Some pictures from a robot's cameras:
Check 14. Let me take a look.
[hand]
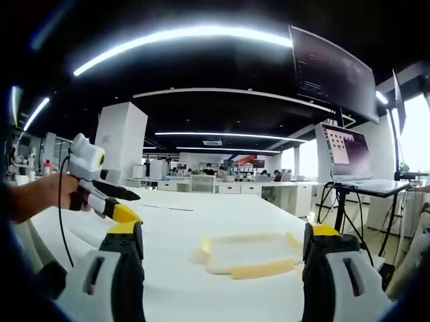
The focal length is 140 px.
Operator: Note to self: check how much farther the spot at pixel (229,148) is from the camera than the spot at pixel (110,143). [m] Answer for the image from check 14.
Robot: 2.60 m
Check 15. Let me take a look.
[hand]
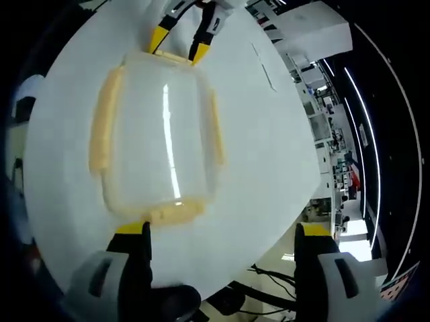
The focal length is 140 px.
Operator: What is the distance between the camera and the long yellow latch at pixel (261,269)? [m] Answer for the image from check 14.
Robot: 0.18 m
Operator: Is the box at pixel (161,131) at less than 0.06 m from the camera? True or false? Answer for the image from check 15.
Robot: false
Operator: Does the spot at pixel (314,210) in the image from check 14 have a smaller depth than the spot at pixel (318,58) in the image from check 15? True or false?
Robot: false
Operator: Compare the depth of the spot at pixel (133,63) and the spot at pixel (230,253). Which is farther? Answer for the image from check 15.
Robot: the spot at pixel (230,253)
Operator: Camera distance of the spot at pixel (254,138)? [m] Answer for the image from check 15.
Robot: 0.27 m
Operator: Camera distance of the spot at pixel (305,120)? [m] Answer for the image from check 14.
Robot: 3.67 m
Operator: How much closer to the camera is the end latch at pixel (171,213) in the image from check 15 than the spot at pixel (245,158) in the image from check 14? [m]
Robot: 4.93 m
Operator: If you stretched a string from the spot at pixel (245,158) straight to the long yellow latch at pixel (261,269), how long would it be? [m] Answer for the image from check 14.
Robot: 4.96 m
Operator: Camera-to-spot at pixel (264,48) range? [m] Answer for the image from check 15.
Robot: 0.58 m
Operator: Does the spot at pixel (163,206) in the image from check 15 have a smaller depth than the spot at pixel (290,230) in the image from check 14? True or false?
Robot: true
